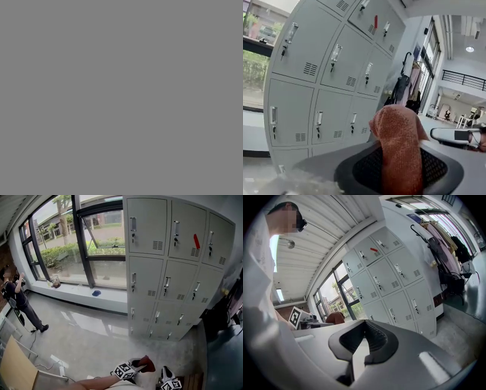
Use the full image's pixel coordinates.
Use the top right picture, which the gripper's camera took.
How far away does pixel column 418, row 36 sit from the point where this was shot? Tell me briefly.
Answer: 1462mm or so.
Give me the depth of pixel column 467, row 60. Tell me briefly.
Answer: Pixel column 467, row 60 sits about 1917mm away.
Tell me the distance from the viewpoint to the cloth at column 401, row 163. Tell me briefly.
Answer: 69mm or so.
